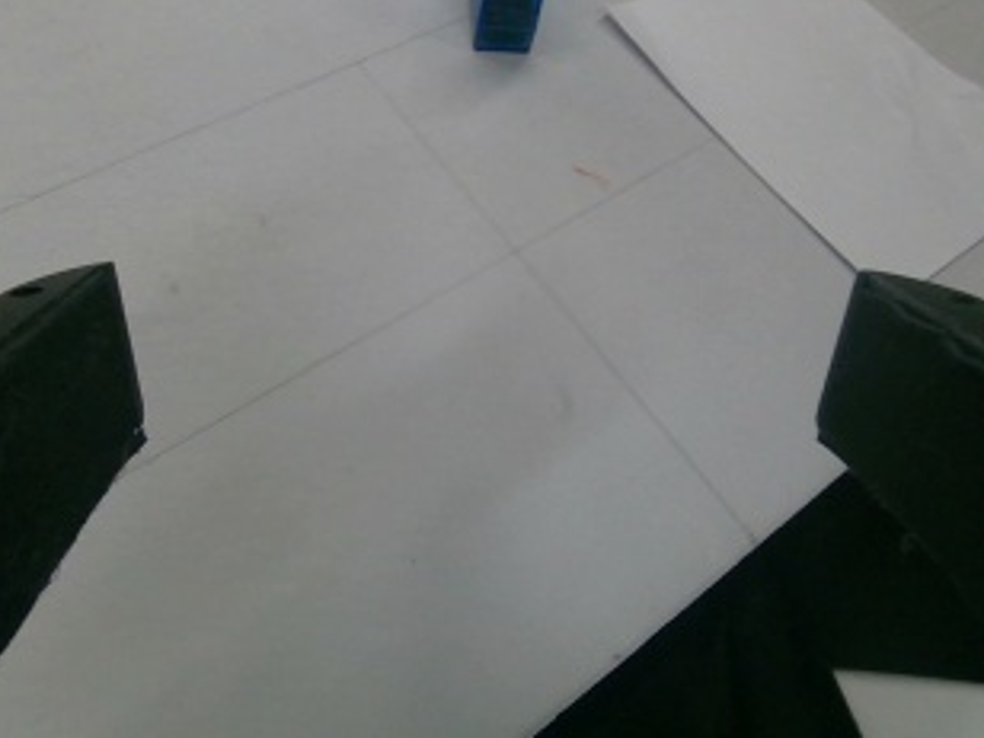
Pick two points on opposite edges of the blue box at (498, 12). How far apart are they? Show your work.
Real size ~ 2.3 cm
Opposite edges: (471, 12), (538, 12)
Size in the image = 538 - 471 = 67 px
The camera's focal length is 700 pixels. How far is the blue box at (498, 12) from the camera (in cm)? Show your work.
Distance from the camera = focal length * real size / size in the image = 700 * 2.3 / 67 = 24.0 cm
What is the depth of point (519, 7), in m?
0.23
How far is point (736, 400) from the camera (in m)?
0.20
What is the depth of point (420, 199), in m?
0.22
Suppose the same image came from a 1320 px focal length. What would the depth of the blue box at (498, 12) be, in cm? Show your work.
Distance from the camera = focal length * real size / size in the image = 1320 * 2.3 / 67 = 45.3 cm
